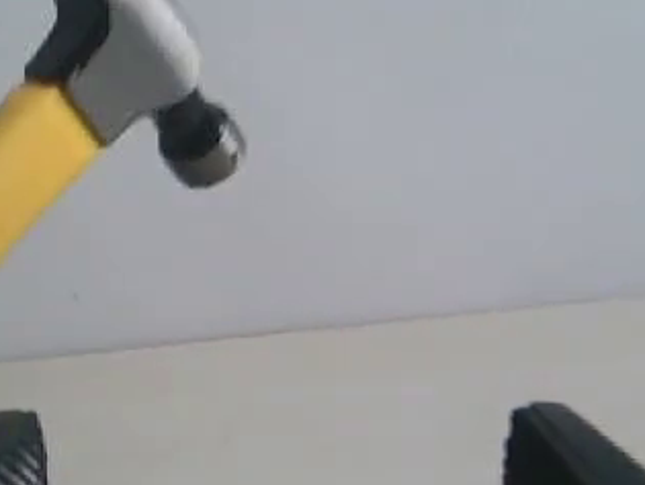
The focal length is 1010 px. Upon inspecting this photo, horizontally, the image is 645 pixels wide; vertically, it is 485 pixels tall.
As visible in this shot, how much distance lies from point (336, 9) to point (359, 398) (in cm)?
21.0

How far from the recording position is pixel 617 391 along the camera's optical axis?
0.527 m

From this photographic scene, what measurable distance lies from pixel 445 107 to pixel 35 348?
0.309 metres

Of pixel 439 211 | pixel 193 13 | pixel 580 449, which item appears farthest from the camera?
pixel 439 211

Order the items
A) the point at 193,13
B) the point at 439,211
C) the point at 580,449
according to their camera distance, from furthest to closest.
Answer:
1. the point at 439,211
2. the point at 193,13
3. the point at 580,449

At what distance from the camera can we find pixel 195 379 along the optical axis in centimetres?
60.0

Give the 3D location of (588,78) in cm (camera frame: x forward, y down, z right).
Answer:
(52.0, -8.4, 13.5)

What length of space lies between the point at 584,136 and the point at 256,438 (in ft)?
0.778

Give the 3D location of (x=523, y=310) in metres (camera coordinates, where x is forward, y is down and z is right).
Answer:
(0.593, 0.039, 0.115)

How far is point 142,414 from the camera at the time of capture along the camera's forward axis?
1.913 ft

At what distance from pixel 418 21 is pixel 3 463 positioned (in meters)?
0.433

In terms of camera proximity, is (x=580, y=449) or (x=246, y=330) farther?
(x=246, y=330)

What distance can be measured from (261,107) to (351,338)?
0.502ft

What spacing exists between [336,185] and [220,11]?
0.119 m

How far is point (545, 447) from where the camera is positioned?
10.7cm

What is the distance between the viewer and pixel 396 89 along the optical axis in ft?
1.729

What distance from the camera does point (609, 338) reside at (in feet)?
1.839

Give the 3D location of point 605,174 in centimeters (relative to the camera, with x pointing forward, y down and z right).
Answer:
(55.2, -3.7, 15.1)

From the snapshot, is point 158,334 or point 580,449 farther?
point 158,334

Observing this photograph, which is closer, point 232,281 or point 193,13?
point 193,13

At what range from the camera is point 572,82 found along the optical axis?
0.521 metres

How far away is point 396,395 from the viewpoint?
555 mm

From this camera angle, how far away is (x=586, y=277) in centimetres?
59.2
